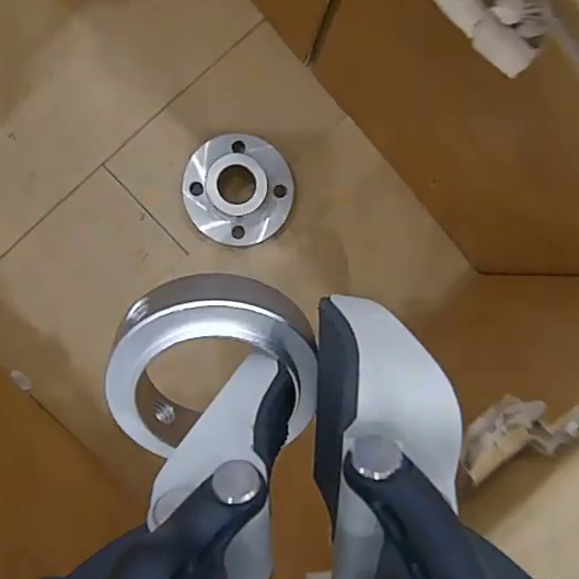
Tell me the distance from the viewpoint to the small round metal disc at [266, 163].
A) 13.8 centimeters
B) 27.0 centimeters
B)

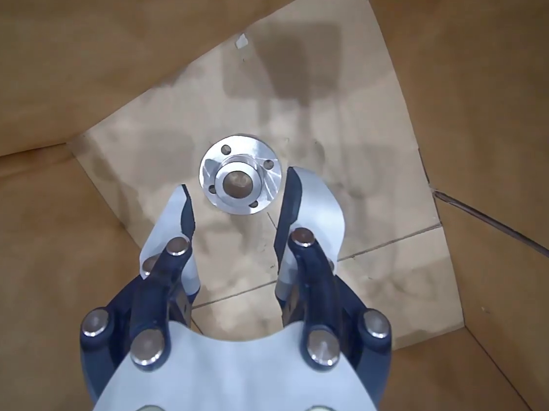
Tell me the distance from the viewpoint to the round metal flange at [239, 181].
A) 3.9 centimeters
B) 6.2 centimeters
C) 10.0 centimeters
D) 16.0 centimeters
D)

